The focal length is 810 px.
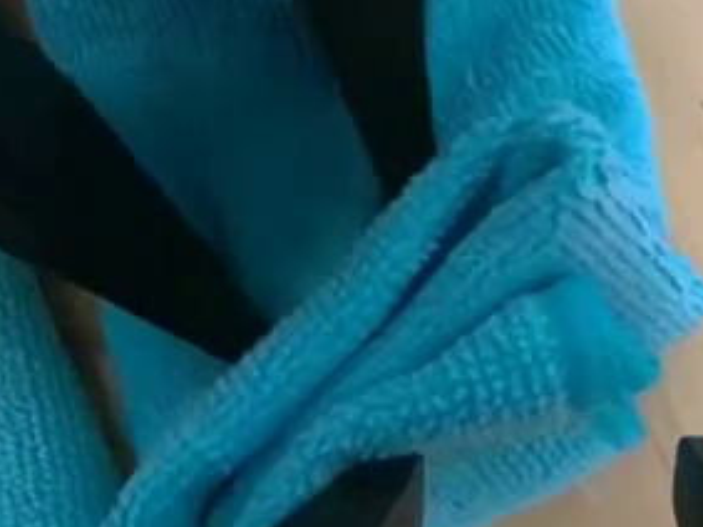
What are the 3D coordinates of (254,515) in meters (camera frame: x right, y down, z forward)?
(-0.012, 0.033, 0.105)

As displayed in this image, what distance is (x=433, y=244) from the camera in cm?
10.8

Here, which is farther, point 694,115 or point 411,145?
point 694,115

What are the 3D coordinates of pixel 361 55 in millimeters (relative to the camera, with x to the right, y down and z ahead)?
(2, -31, 125)

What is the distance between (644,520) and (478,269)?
0.073 metres

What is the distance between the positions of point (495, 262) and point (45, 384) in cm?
8.9

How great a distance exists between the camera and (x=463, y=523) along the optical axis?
121 millimetres

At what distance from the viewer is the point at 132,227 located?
132mm

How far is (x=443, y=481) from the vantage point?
11.1 cm

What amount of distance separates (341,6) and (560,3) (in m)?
0.033

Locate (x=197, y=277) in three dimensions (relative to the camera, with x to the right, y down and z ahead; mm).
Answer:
(-24, 3, 137)

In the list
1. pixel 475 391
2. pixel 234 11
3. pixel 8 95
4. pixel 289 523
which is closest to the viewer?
pixel 289 523

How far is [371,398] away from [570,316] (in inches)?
1.08

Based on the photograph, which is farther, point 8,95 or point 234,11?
point 234,11

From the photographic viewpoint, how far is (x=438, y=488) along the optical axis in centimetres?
11.2

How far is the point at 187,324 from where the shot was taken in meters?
0.137

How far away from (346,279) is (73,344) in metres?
0.074

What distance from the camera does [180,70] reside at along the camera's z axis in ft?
0.483

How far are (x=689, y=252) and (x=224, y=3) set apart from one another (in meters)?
0.098

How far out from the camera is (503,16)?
0.404 feet

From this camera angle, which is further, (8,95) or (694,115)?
(694,115)

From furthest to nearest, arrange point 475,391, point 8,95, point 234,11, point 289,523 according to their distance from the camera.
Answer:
point 234,11
point 8,95
point 475,391
point 289,523

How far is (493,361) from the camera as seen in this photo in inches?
3.93
